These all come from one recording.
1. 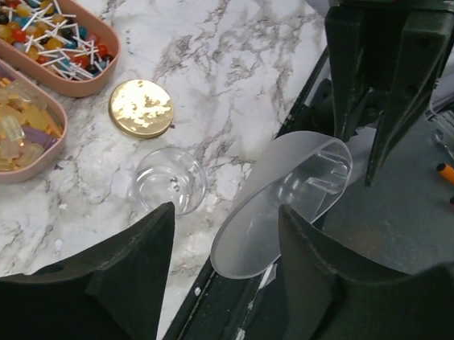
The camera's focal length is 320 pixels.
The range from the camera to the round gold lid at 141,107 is 42 centimetres.
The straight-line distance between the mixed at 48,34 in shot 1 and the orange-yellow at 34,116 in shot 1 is 11 centimetres.
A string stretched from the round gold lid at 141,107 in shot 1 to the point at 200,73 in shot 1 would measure 12 centimetres.
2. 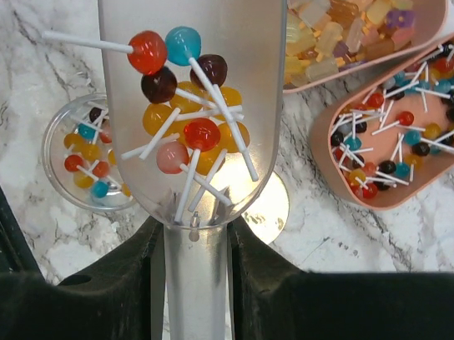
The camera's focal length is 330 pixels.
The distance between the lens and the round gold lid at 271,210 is 30 centimetres.
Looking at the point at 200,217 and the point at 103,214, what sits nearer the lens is the point at 200,217.
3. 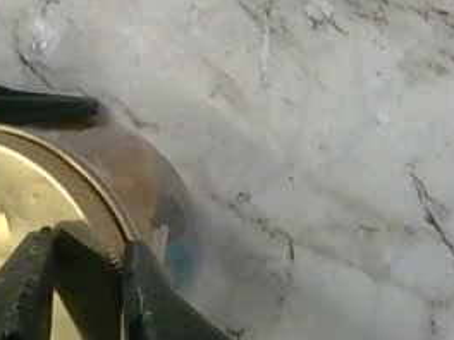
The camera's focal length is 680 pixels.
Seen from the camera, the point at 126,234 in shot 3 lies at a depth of 15 centimetres.
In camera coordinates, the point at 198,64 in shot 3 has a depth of 20 centimetres.
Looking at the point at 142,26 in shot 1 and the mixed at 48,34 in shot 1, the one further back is the point at 142,26 in shot 1.
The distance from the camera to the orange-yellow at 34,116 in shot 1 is 35 centimetres.
